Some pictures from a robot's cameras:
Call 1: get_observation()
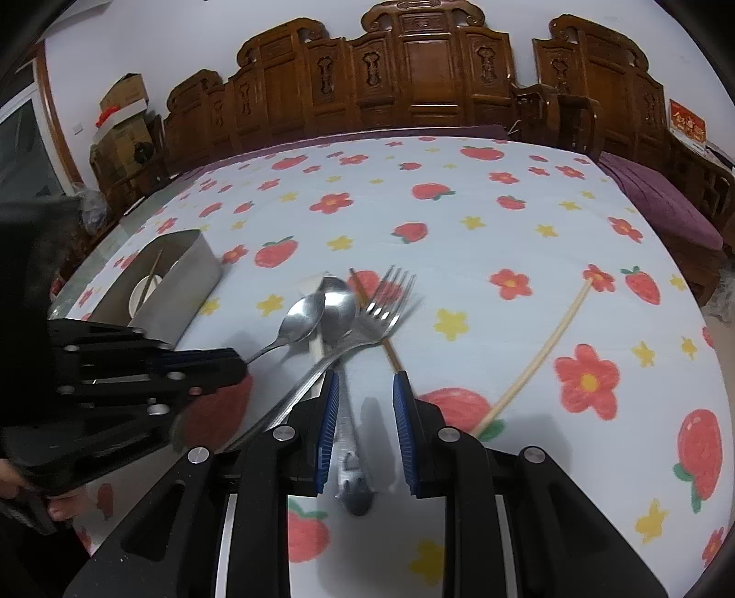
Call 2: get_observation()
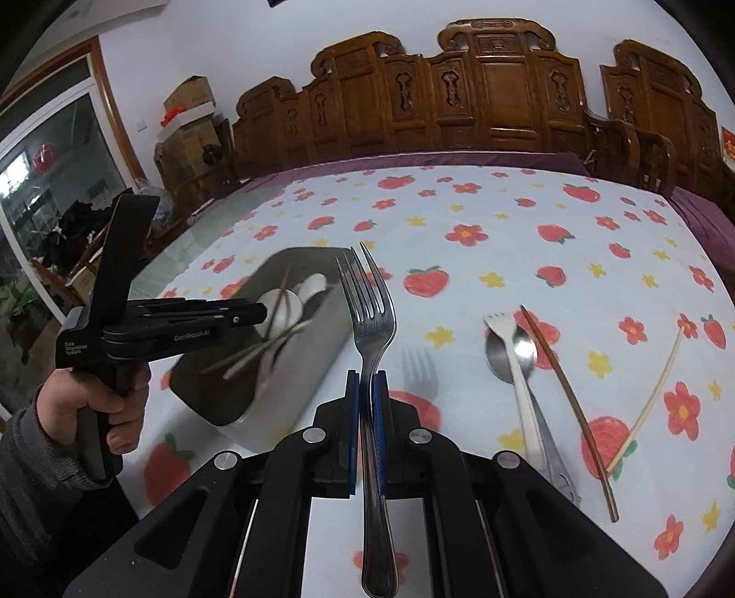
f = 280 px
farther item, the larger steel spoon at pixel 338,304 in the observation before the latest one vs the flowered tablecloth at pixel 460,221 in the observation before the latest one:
The flowered tablecloth
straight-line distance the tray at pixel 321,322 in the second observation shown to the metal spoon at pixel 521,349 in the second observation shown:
16cm
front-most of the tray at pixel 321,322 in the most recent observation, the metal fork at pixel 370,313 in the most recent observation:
The metal fork
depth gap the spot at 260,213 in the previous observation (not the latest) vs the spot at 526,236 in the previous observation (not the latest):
13cm
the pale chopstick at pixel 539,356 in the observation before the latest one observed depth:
16cm
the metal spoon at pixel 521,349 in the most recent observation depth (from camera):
19cm
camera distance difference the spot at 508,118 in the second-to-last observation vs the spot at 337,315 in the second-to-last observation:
64cm
